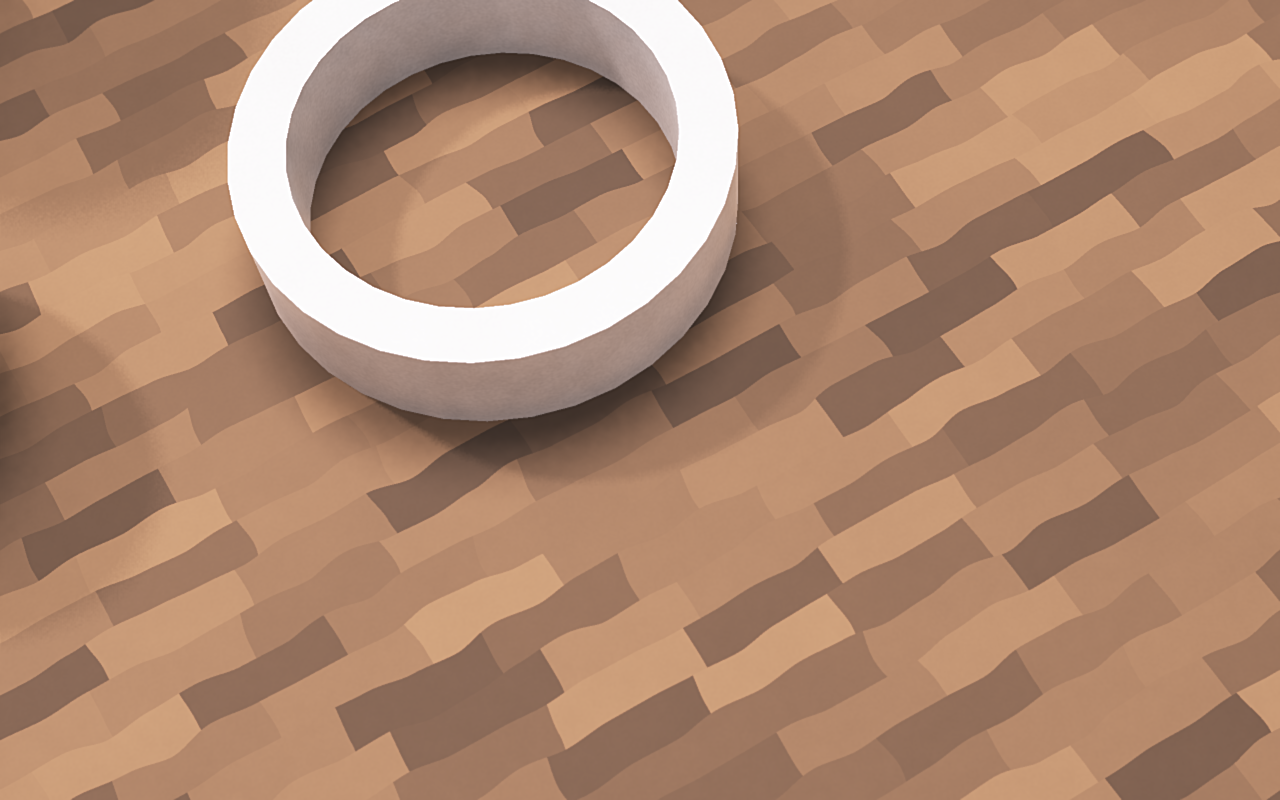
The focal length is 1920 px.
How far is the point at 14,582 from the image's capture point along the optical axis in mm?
357

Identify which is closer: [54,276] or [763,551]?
[763,551]

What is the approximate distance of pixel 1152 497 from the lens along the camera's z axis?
1.162 ft

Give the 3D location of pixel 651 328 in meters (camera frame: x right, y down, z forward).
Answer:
(0.002, -0.013, 0.360)

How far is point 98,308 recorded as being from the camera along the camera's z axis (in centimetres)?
38.3

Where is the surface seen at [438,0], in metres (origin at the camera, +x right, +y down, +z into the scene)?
(-0.041, -0.081, 0.389)

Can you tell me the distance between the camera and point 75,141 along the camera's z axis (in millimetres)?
402

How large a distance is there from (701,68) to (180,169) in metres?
0.111

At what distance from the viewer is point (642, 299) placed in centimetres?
35.1

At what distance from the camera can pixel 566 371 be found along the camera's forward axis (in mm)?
356

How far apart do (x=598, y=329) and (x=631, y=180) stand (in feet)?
0.176

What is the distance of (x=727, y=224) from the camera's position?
37.0 cm

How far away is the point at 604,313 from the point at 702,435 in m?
0.032

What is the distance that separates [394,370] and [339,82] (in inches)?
2.76

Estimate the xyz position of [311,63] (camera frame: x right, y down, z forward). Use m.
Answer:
(-0.065, -0.066, 0.378)

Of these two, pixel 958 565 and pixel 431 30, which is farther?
pixel 431 30

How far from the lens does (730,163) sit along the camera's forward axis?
363mm

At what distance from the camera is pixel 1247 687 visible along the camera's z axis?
0.337 m

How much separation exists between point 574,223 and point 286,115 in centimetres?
6.1
